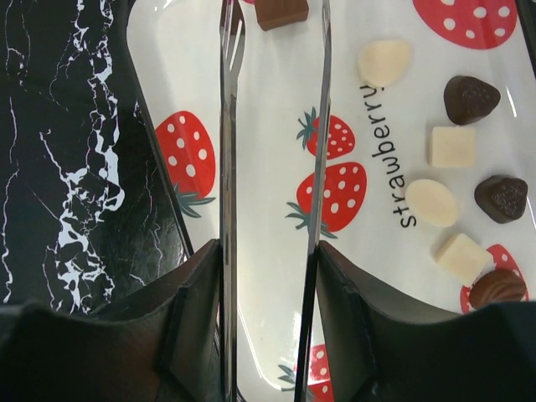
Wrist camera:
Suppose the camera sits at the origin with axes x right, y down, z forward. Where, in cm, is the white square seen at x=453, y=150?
12.0, -3.6, 21.4
